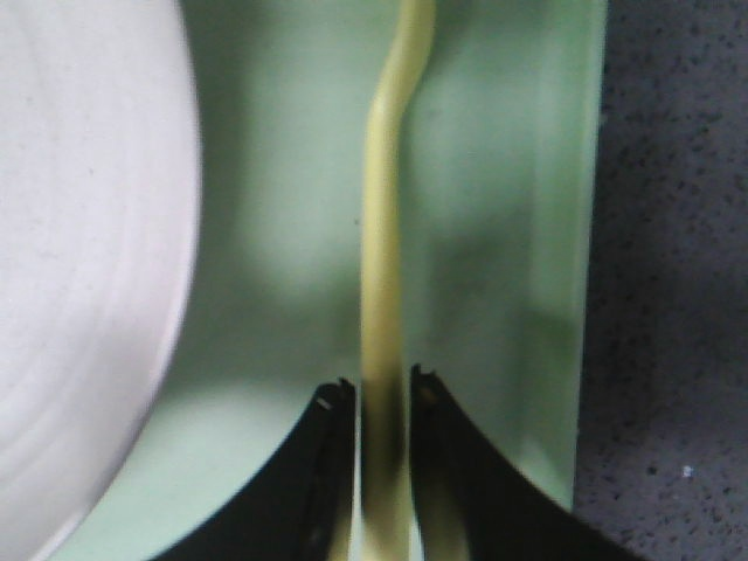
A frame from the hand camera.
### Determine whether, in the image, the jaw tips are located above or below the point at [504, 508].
above

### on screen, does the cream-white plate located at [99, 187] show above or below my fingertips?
above

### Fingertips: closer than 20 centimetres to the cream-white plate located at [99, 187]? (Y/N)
Y

